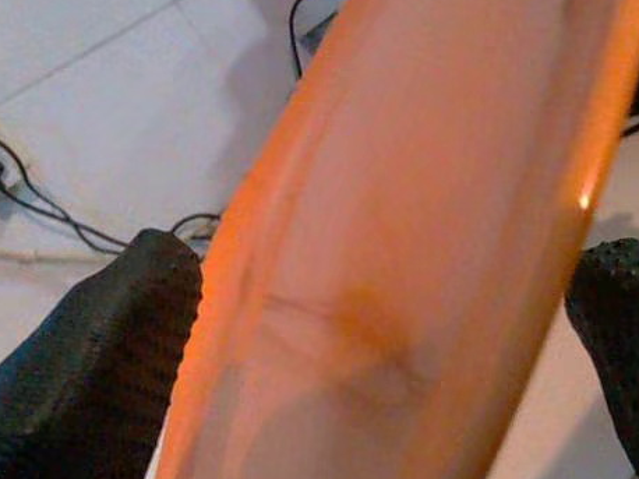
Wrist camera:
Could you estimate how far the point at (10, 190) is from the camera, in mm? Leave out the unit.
639
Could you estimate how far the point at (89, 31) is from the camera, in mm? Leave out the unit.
719
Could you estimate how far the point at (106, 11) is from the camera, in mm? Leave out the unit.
728
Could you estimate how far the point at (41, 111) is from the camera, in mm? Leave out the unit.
692
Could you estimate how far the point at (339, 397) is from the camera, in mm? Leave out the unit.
114
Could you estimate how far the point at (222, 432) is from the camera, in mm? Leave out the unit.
160
